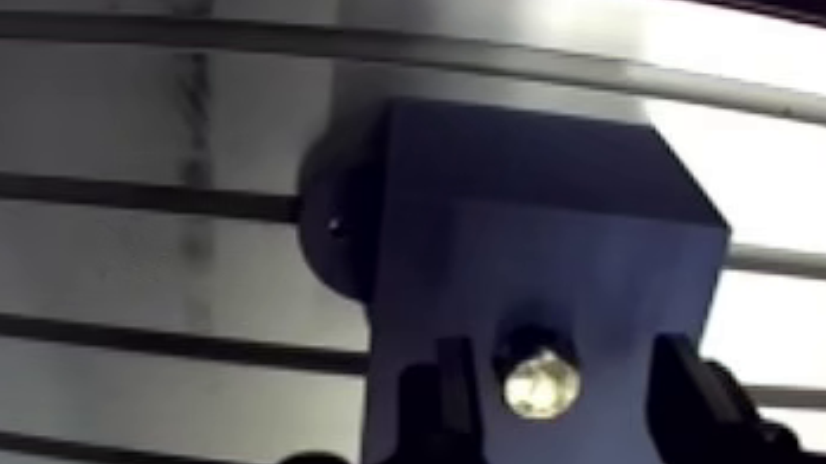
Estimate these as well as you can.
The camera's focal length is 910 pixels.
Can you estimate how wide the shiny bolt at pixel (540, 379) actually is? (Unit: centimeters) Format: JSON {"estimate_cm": 1.6}
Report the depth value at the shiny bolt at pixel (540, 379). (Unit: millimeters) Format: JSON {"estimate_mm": 189}
